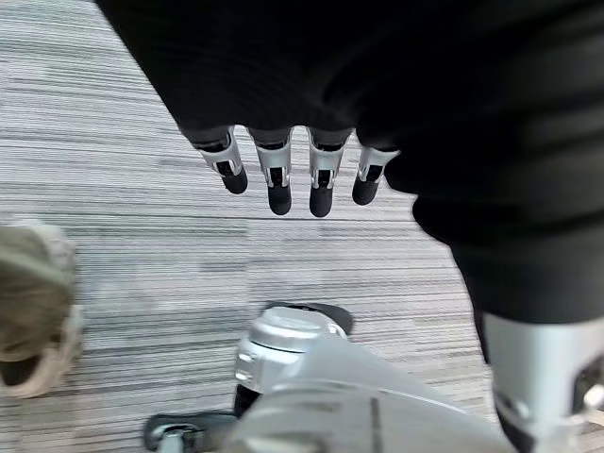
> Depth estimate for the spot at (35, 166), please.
Around 48.4 centimetres
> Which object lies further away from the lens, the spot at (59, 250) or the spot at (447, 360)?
The spot at (447, 360)
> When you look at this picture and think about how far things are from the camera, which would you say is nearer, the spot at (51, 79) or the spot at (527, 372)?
The spot at (527, 372)
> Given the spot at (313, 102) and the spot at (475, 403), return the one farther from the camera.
The spot at (475, 403)
